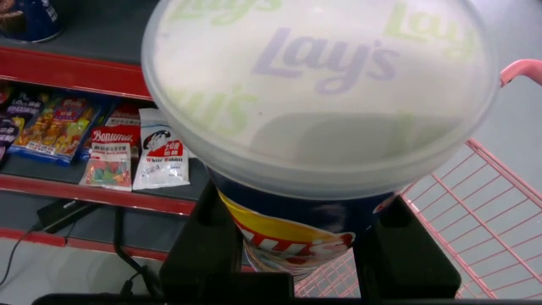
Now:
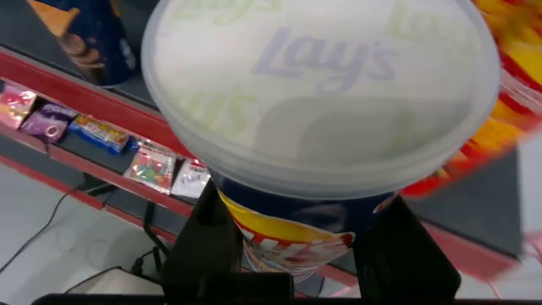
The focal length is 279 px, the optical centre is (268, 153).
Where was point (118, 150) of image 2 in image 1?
[67, 161]
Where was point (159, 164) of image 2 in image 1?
[115, 164]
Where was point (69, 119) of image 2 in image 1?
[7, 144]
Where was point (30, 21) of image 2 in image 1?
out of view
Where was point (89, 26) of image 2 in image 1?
out of view
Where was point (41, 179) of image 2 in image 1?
out of view
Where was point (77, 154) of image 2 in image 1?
[23, 176]
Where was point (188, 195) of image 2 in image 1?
[151, 187]
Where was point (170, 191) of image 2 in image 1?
[132, 188]
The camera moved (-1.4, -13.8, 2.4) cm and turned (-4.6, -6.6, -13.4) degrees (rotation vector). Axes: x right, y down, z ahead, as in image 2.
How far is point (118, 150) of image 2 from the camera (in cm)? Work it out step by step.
Same point in image 1: (67, 161)
Lens distortion: small
Without the rotation = (67, 161) rotated by (4.6, 6.6, 13.4) degrees = (117, 99)
Disparity in y = 99 - 150 = -51 px
Pixels from centre = 99 - 153 = -54 px
Depth = (focal length * move down - pixels from centre * move ahead) / disparity = (279 * (-13.8) - (-54) * 2.4) / (-51) = (-3850.2 - (-129.6)) / (-51) = -3720.6 / (-51) = 73.0 cm
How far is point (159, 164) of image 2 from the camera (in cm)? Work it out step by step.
Same point in image 1: (115, 164)
Lens distortion: small
Without the rotation = (115, 164) rotated by (4.6, 6.6, 13.4) degrees = (158, 111)
Disparity in y = 111 - 164 = -53 px
Pixels from centre = 111 - 153 = -42 px
Depth = (focal length * move down - pixels from centre * move ahead) / disparity = (279 * (-13.8) - (-42) * 2.4) / (-53) = (-3850.2 - (-100.8)) / (-53) = -3749.4 / (-53) = 70.7 cm
